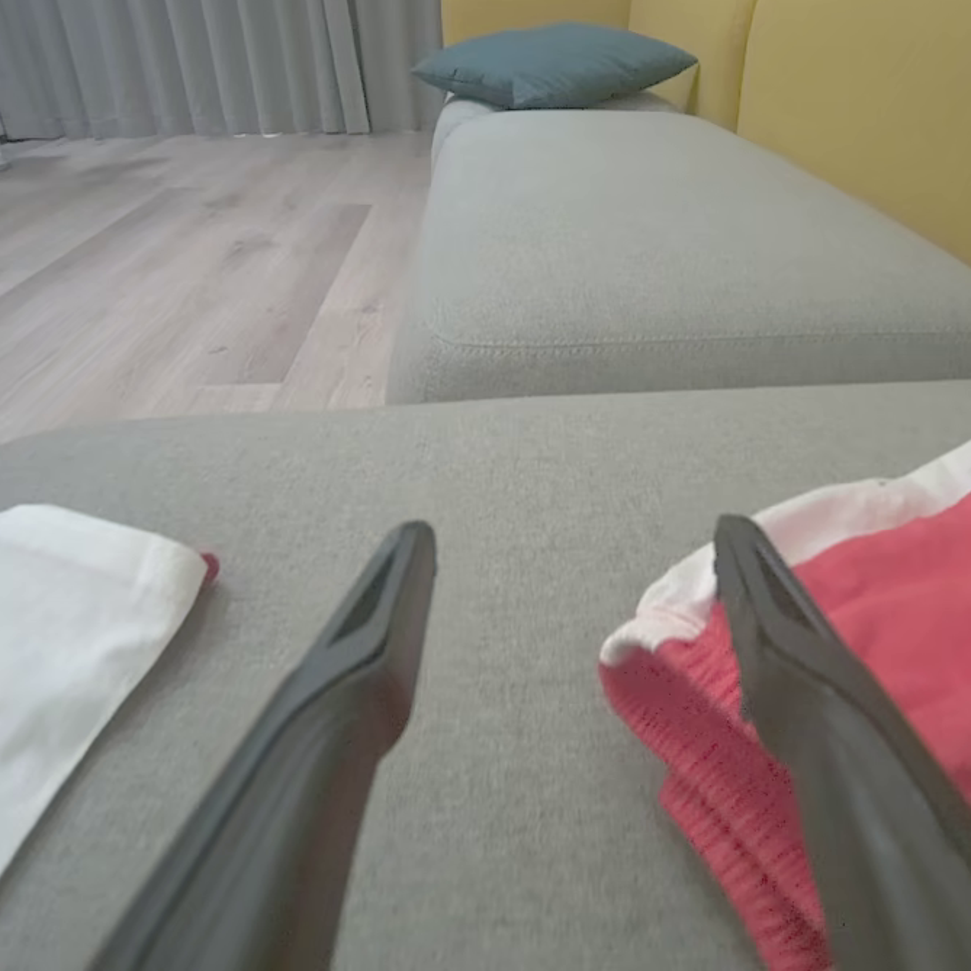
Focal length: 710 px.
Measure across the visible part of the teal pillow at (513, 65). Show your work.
True span ≈ 63.6 cm
Endpoints: (418, 65), (690, 65)
Span in pixels = 690 - 418 = 272 px
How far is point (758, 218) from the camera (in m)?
0.718
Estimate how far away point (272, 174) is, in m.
2.593
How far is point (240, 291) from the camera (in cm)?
158.6
